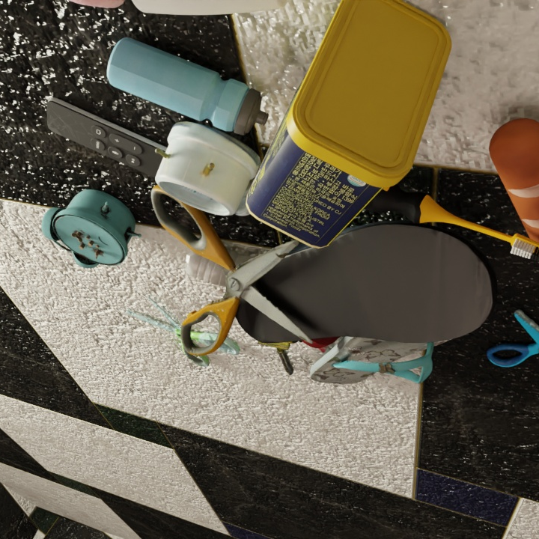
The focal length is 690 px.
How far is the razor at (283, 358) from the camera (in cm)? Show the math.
Edge pixels: (259, 341), (291, 374)
True span parallel to the image plane ≈ 5.9 cm
Apparent span = √((291 - 259)² + (374 - 341)²) = 46 px
Distance from the camera = focal length × true span / apparent span = 690 × 5.9 / 46 = 88.5 cm
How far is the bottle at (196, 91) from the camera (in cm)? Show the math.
Edge pixels: (109, 57), (266, 120)
True span parallel to the image plane ≈ 13.4 cm
Apparent span = √((266 - 109)² + (120 - 57)²) = 169 px
Distance from the camera = focal length × true span / apparent span = 690 × 13.4 / 169 = 54.7 cm
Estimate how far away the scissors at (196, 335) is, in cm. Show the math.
Edge pixels: (127, 310), (239, 352)
True span parallel to the image plane ≈ 16.6 cm
Apparent span = √((239 - 127)² + (352 - 310)²) = 120 px
Distance from the camera = focal length × true span / apparent span = 690 × 16.6 / 120 = 95.5 cm
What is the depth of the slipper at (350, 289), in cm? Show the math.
Edge pixels: (241, 302), (493, 302)
True span parallel to the image plane ≈ 23.5 cm
Apparent span = 493 - 241 = 252 px
Distance from the camera = focal length × true span / apparent span = 690 × 23.5 / 252 = 64.3 cm
